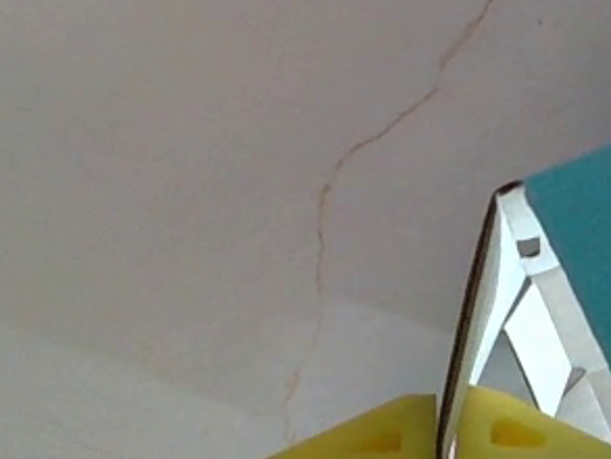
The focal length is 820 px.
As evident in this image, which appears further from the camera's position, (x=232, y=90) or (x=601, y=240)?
(x=232, y=90)

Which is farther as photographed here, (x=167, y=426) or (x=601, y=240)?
(x=167, y=426)

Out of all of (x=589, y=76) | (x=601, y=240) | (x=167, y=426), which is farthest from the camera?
(x=167, y=426)

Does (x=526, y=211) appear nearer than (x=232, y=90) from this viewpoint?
Yes

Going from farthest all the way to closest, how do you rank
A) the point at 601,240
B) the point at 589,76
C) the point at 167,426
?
the point at 167,426, the point at 589,76, the point at 601,240

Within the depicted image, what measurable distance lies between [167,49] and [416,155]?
0.07 m

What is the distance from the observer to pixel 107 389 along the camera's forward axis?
22.5 cm

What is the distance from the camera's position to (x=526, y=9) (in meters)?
0.20

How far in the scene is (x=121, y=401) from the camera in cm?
22.4

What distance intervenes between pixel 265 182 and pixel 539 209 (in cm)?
15.1

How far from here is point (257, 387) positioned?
0.22m

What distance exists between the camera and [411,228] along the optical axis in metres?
0.21

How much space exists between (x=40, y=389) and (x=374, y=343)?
0.09 meters

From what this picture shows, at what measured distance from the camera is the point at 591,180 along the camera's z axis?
0.225 ft

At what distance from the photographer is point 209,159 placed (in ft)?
0.73

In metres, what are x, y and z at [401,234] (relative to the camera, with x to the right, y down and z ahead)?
(0.024, 0.001, 0.209)

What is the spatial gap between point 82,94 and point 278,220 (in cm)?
6.5

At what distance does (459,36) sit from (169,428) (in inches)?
4.89

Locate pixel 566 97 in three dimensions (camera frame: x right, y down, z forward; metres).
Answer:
(0.066, -0.033, 0.200)

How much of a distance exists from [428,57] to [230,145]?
0.06 metres

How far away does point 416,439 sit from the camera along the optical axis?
82 mm

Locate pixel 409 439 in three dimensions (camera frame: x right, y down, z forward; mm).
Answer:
(10, 20, 83)

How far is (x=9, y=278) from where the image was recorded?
0.23 meters
